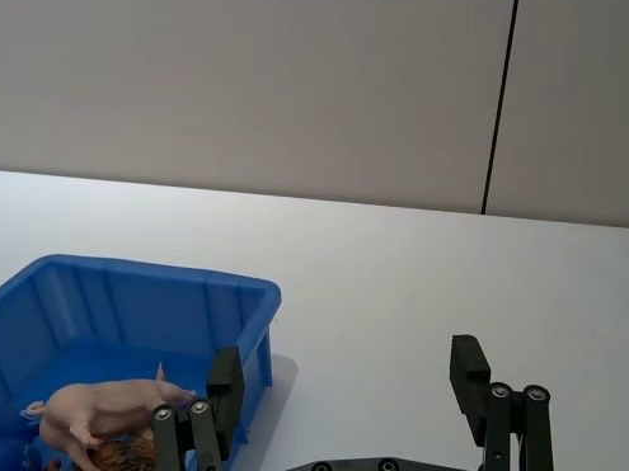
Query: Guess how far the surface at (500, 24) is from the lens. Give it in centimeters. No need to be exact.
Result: ~46 centimeters
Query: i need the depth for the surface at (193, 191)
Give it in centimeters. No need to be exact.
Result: ~61 centimeters
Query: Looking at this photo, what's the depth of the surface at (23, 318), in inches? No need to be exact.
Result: ~13 inches
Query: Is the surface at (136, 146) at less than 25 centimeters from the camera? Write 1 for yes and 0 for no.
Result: 0
